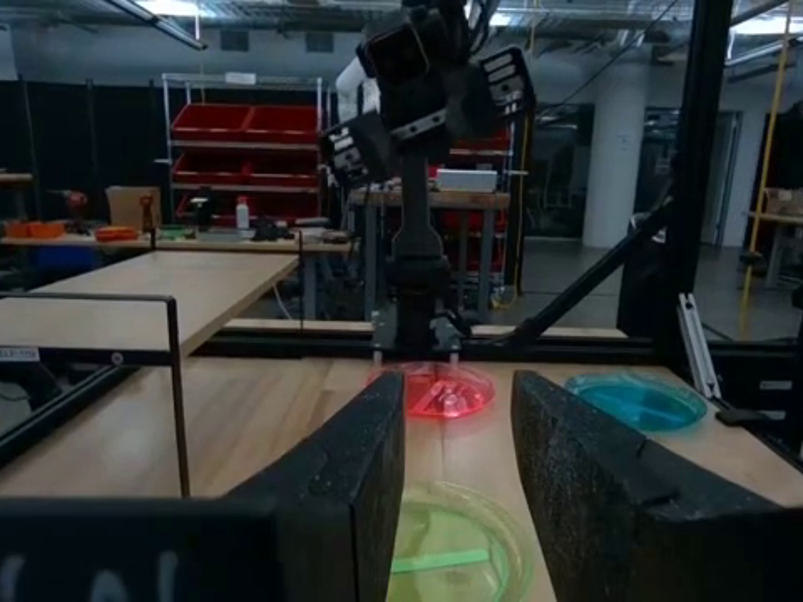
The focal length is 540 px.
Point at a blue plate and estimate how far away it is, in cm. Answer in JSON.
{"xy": [654, 407], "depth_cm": 62.8}
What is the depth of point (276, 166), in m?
4.090
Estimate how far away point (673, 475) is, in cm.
6.5
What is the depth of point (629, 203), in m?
4.618
